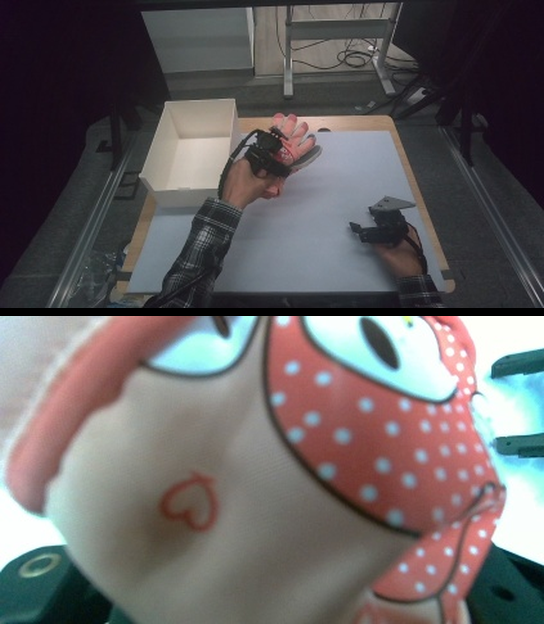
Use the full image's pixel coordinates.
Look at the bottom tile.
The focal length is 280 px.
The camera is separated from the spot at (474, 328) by 0.27 m.
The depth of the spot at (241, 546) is 0.05 m.
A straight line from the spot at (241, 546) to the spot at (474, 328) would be 0.34 m long.
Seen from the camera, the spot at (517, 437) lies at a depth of 0.22 m.
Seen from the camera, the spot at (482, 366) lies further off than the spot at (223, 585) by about 0.21 m.
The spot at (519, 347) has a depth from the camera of 0.28 m.
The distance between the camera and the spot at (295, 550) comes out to 0.05 m.
